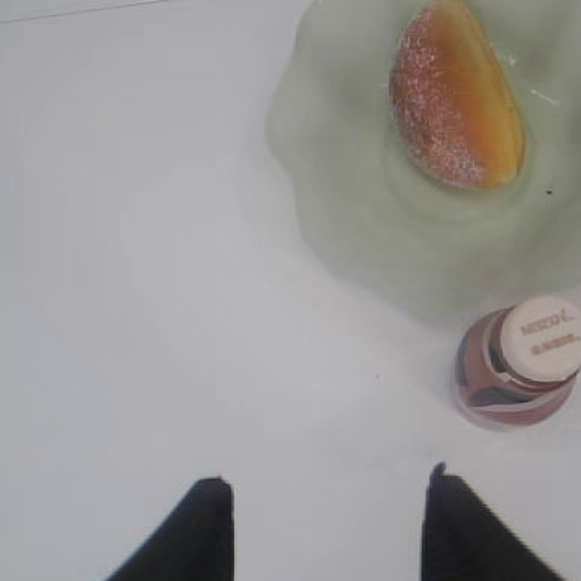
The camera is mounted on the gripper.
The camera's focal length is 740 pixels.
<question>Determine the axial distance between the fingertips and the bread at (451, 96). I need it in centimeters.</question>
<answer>32 centimeters</answer>
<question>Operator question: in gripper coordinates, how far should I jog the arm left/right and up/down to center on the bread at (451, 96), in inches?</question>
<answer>3 inches right, 2 inches up</answer>
